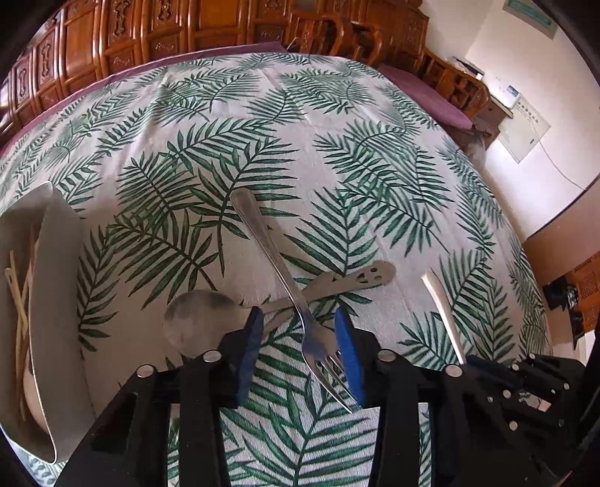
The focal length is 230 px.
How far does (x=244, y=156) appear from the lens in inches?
7.77

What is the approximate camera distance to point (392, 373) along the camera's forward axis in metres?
0.069

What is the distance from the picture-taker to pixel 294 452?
105 millimetres

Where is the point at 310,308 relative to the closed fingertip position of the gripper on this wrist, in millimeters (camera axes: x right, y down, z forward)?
(7, 0, 19)

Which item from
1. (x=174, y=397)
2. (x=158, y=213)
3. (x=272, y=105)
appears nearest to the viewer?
(x=174, y=397)

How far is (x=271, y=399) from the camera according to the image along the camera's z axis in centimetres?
12.0

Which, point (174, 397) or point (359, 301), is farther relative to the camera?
point (359, 301)

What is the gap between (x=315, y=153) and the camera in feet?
0.716

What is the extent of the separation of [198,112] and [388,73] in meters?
0.930

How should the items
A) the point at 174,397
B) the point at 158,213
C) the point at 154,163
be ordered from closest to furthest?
the point at 174,397
the point at 158,213
the point at 154,163

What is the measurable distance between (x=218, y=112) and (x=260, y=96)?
70mm

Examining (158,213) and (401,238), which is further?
(401,238)

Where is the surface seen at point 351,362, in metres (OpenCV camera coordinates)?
(0.021, 0.043, 0.085)

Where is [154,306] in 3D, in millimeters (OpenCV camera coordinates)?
(-97, 34, 129)

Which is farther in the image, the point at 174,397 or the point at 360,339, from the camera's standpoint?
the point at 360,339

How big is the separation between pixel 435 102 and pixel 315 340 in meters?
1.049

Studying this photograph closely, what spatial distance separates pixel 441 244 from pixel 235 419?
229 mm

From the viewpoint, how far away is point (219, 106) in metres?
0.236

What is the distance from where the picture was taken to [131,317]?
122 mm

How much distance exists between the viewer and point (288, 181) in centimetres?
19.4

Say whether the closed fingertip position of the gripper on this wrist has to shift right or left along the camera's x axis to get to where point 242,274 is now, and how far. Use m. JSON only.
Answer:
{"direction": "left", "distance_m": 0.038}

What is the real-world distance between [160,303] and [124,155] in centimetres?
17.8

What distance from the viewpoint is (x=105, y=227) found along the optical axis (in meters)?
0.144

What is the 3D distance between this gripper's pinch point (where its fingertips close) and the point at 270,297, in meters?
0.026

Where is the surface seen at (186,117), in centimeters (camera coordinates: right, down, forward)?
(-13.5, -16.6, 21.7)

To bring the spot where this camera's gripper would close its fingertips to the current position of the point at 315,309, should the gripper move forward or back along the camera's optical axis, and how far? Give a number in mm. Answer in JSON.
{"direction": "forward", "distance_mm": 19}

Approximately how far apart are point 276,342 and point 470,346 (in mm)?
174
